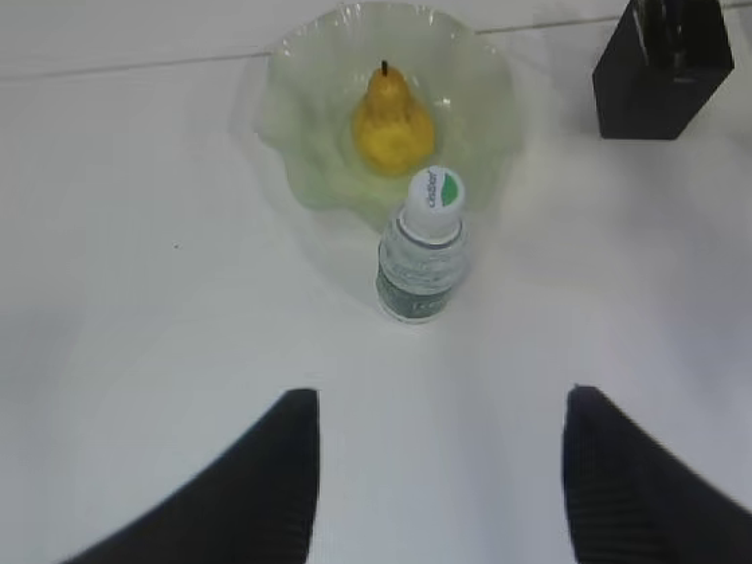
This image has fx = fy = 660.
Determine how far the end effector tips are from the pear. Measure in cm. 43.3 cm.
Give the straight-line distance between the bottle and the tool tip. Measure in cm. 29.3 cm.
